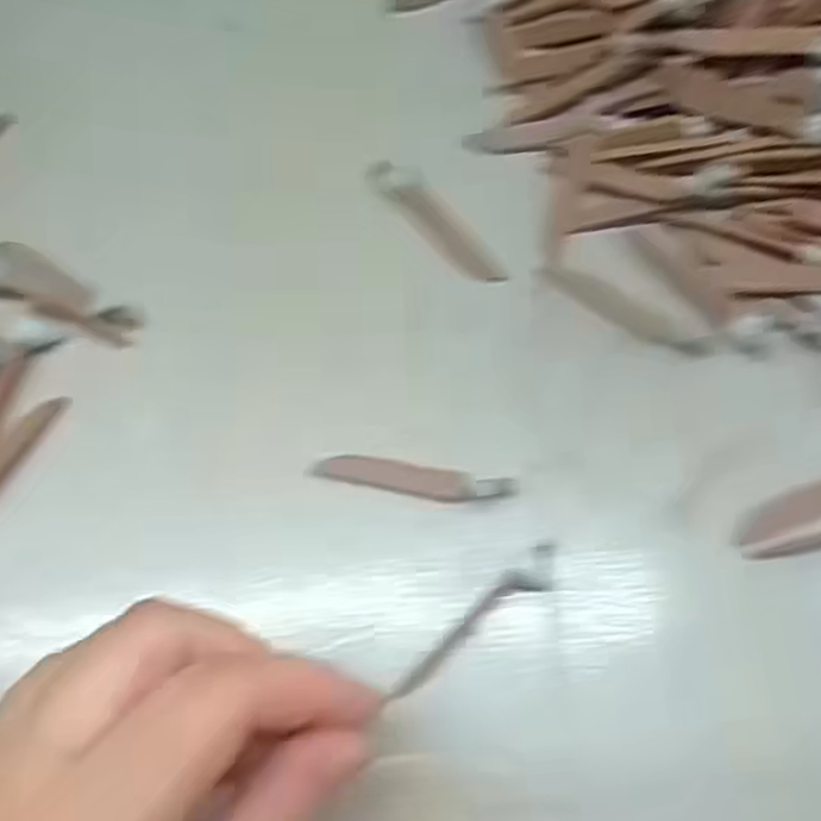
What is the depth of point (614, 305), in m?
0.274
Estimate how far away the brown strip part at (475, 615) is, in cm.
24.0
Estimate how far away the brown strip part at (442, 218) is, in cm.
28.6
